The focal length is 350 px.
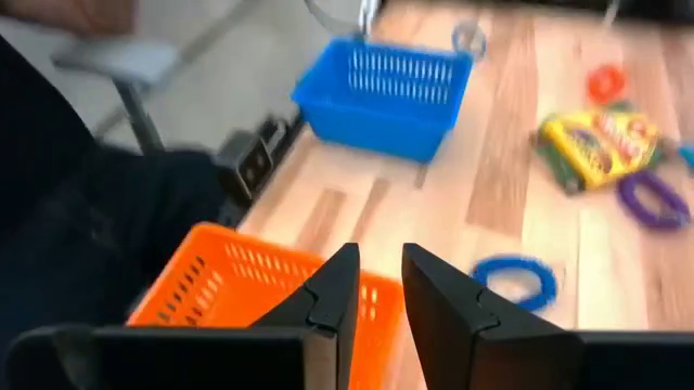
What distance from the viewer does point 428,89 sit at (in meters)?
0.378

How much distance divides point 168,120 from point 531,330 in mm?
1300

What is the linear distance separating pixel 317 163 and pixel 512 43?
32.1cm

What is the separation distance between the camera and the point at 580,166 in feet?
1.032

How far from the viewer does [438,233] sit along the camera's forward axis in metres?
0.299

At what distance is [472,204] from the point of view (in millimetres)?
315

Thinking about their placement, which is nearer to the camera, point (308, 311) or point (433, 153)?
point (308, 311)

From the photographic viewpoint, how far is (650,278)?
26.4 centimetres

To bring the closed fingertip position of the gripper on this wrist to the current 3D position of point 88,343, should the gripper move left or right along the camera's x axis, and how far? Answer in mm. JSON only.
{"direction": "left", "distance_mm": 36}

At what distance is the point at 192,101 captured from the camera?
1207 millimetres

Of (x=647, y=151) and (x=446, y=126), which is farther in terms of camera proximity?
(x=647, y=151)

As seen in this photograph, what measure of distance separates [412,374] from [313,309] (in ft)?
0.663

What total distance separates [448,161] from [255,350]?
33.4 centimetres

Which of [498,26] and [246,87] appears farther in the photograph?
[246,87]

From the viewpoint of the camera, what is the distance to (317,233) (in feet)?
1.005

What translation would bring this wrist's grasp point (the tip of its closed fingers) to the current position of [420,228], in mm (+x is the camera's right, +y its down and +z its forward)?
(51, 9, 194)

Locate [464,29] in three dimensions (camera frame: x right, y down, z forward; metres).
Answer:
(0.164, -0.235, 0.495)

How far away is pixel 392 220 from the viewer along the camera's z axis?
1.015 feet

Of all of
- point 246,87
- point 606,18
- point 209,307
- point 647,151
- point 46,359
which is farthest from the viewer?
point 246,87

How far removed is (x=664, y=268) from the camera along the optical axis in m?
0.268

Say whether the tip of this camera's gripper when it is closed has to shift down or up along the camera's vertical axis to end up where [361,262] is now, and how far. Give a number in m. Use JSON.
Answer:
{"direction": "down", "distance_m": 0.035}

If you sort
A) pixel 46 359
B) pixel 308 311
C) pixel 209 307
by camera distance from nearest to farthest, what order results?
pixel 46 359, pixel 308 311, pixel 209 307

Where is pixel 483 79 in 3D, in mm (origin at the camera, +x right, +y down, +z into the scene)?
(162, -141, 424)

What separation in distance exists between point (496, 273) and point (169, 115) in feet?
3.879

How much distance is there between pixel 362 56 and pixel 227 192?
0.688 feet

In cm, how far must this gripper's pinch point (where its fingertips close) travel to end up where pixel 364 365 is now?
16.1

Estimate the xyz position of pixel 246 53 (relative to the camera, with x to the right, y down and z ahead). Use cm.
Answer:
(-38.7, -54.3, 133.8)
